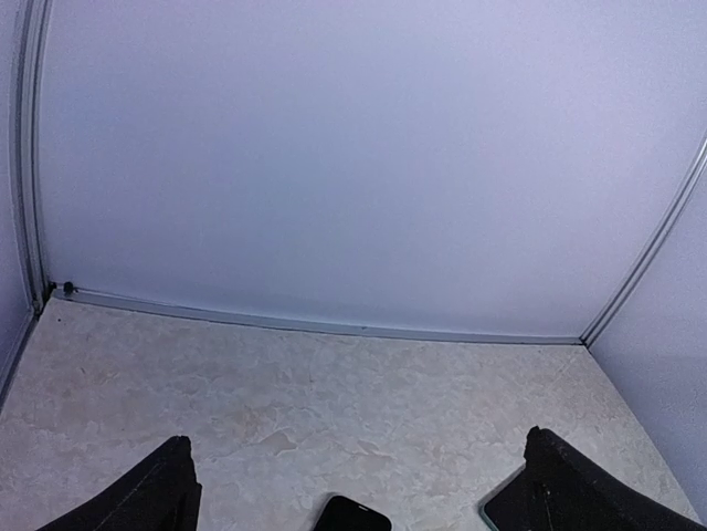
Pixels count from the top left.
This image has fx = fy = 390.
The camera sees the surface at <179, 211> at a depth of 46.4cm.
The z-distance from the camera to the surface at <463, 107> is 47.1cm.
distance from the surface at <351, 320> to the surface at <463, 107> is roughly 37.8cm
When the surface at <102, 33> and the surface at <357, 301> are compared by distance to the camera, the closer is the surface at <102, 33>.
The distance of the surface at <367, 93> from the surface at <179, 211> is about 27.7cm.
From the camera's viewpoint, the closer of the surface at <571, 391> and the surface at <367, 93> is the surface at <367, 93>.
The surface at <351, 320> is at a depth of 65.1cm.
